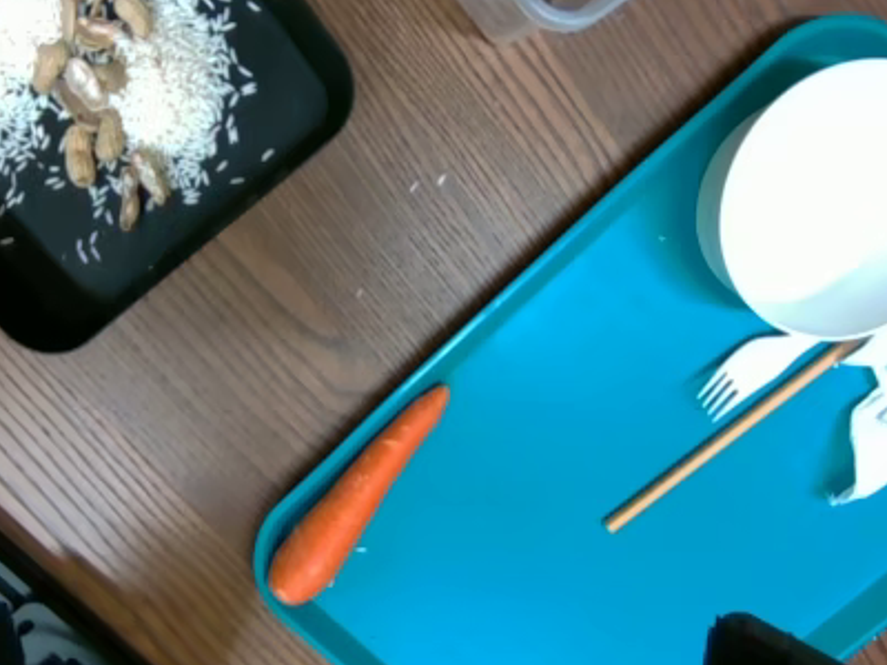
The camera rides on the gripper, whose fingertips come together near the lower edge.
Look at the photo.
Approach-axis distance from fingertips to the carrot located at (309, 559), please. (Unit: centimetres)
21.4 cm.

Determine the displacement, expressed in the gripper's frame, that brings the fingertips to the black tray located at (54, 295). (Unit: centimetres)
Left: 14.8 cm, down: 4.0 cm and forward: 25.6 cm.

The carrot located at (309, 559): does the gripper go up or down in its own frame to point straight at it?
Down.

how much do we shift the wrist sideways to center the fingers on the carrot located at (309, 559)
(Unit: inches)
Left: 1.1 in.

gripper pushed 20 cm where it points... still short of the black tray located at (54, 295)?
Yes.

